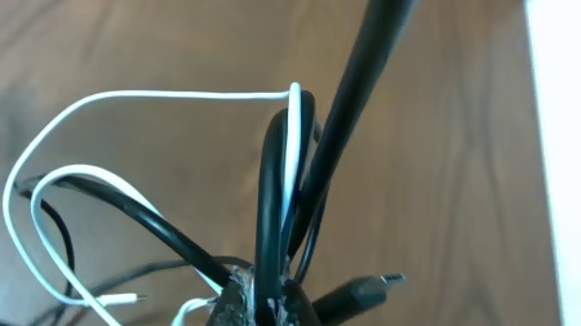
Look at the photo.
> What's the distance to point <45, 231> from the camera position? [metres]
0.313 metres
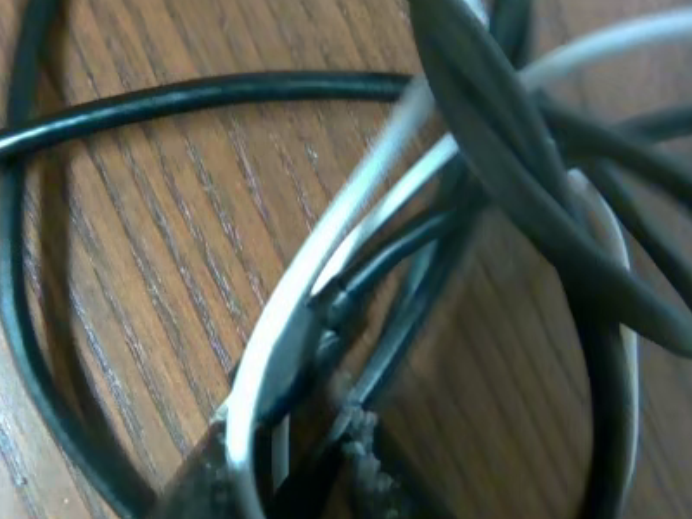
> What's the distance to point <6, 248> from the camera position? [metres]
0.090 metres
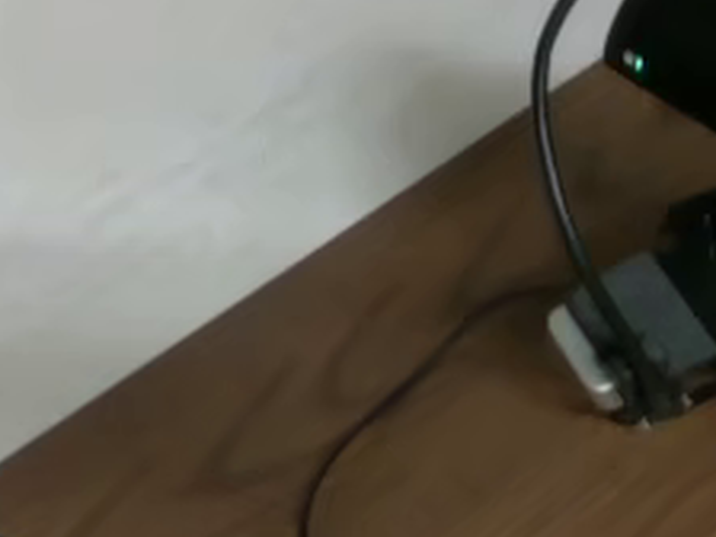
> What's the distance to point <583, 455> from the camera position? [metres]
0.633 metres
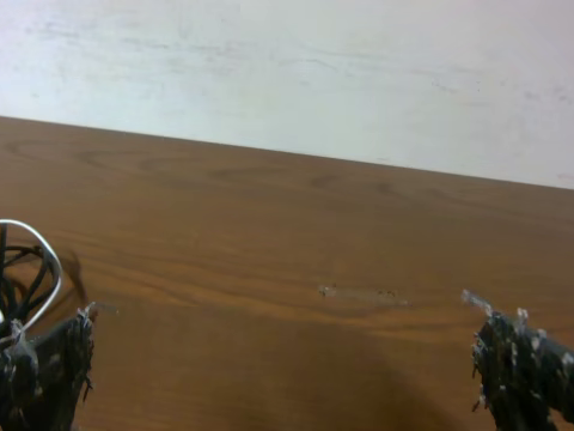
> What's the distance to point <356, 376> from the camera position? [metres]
0.287 metres
